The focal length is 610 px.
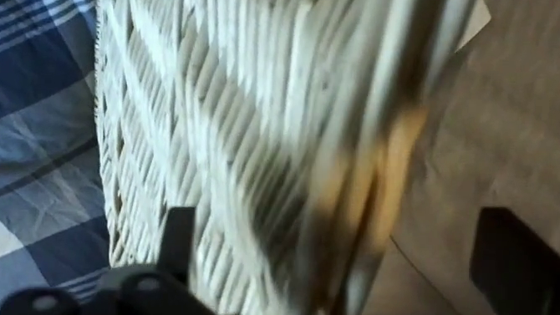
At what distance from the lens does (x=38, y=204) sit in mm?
663

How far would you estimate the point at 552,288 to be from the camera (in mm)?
133

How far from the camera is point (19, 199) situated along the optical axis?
652 millimetres

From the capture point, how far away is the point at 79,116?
63.1 cm

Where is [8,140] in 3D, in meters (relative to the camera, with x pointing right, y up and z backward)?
(-0.283, 0.018, -0.615)

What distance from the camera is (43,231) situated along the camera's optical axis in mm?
684

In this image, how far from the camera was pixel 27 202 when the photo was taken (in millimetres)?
658

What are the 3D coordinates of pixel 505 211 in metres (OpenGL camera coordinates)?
(0.057, -0.014, -0.162)

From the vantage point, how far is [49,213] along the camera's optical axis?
2.215 ft

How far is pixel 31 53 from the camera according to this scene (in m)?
0.581

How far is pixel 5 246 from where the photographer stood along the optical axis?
674 mm
